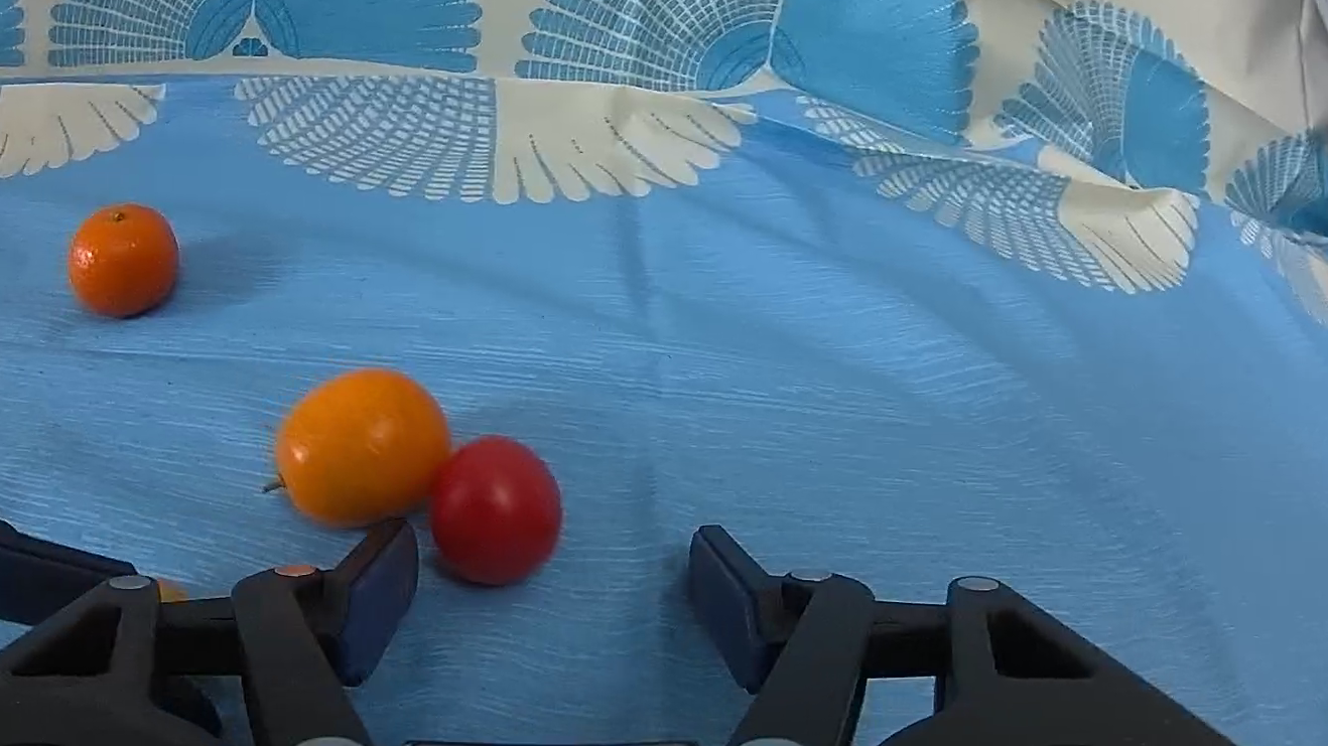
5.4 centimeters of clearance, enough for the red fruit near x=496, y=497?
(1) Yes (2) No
1
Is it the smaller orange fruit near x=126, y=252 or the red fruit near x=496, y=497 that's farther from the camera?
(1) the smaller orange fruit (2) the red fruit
1
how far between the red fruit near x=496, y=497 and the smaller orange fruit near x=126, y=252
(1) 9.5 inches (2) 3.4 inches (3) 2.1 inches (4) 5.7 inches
4
